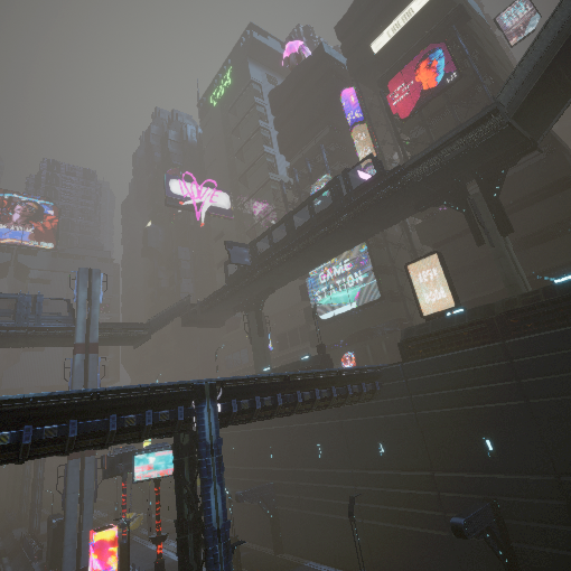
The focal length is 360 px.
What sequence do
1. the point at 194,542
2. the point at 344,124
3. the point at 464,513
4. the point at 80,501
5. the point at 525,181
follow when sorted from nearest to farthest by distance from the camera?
the point at 194,542, the point at 464,513, the point at 525,181, the point at 80,501, the point at 344,124

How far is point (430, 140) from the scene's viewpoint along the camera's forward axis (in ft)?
107

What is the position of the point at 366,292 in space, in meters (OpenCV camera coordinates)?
(8.39, 0.61, 38.32)

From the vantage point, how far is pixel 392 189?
25.6 metres

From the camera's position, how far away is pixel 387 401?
77.8ft

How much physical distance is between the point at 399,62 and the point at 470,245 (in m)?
21.2

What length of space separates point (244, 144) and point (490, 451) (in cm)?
6441

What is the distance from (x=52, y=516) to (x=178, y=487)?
31.9 m

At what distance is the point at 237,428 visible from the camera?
36099 millimetres

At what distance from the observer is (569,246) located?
85.3 ft

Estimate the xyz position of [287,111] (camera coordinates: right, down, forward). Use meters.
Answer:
(0.15, -25.93, 51.54)

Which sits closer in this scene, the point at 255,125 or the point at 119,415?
the point at 119,415

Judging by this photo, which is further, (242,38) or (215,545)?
(242,38)

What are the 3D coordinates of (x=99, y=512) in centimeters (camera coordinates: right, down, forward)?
(-2909, 3493, 5641)

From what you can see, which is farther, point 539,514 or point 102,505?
point 102,505

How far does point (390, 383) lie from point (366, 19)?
137ft

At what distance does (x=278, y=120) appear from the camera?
174 feet

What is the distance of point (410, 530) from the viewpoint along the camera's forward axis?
2214cm

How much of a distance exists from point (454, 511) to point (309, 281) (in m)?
28.4

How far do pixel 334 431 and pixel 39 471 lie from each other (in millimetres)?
46699

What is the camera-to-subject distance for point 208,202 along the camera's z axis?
218 ft

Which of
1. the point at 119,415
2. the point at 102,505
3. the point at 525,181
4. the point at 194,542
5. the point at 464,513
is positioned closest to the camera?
the point at 119,415

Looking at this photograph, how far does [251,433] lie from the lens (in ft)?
113
